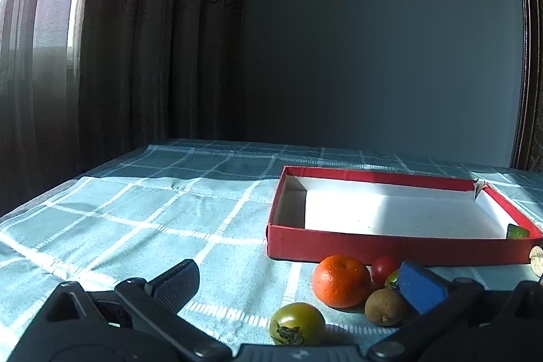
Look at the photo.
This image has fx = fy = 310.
Swiping on a touchscreen showing this image from the red cherry tomato near (x=384, y=267) straight over to the yellow-green tomato near (x=298, y=324), would the swipe go right or left? -> Left
From the camera's view, is the claim 'the yellow-green tomato near (x=298, y=324) is not right of the brown kiwi-like fruit near (x=386, y=306)' mistaken? -> No
With +z pointing forward from the camera, does the yellow-green tomato near (x=298, y=324) have the lesser z coordinate compared with the red cherry tomato near (x=384, y=267)? -> Yes
Which way does the brown kiwi-like fruit near (x=386, y=306) travel if it's shoved outward, away from the photo's middle, right or left? -> Right
Suppose someone stood far beyond both objects, looking straight back toward the camera. Which would be nearer to them, the red cherry tomato near (x=384, y=267) or the yellow-green tomato near (x=298, y=324)? -> The red cherry tomato
